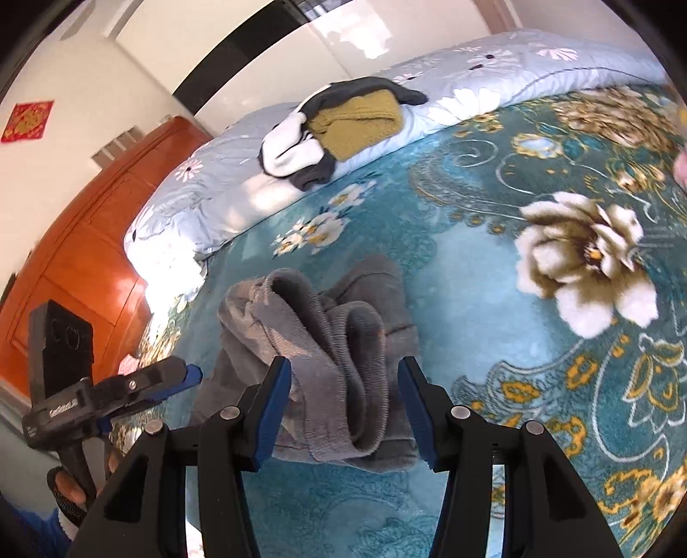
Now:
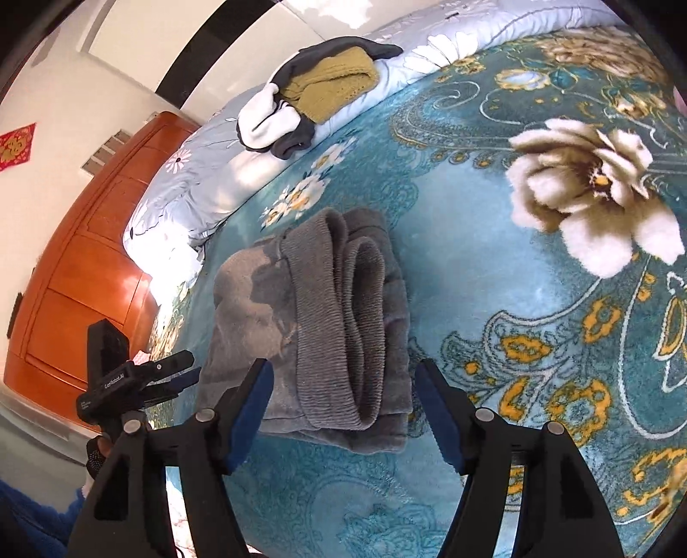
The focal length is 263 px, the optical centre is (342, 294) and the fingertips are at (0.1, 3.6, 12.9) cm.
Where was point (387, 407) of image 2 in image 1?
[403, 433]
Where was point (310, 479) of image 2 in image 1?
[325, 497]
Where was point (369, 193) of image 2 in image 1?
[390, 242]
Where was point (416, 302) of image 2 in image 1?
[430, 348]
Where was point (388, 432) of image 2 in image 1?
[402, 454]
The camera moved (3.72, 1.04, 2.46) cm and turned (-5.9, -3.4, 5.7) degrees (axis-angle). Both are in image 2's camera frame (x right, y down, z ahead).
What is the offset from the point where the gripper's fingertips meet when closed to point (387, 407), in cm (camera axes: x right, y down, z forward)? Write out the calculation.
Match in image 1: (403, 433)
Lens distortion: too large to triangulate
Estimated depth ≈ 14.2 cm
Right of the camera ≈ 2.7 cm
Down from the camera ≈ 6.6 cm
From the fingertips = (right, down, depth) - fingertips = (2.7, 6.6, 14.2) - (0.1, 3.6, 12.9) = (2.6, 3.0, 1.3) cm
Is that point where the fingertips would close? no
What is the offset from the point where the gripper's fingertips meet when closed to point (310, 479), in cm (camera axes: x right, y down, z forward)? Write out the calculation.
Match in image 1: (325, 497)
Lens distortion: too large to triangulate
Estimated depth ≈ 16.8 cm
Right of the camera ≈ -2.5 cm
Down from the camera ≈ 14.5 cm
From the fingertips = (right, down, depth) - fingertips = (-2.5, 14.5, 16.8) - (0.1, 3.6, 12.9) = (-2.6, 10.9, 3.9) cm
Is that point where the fingertips would close? no
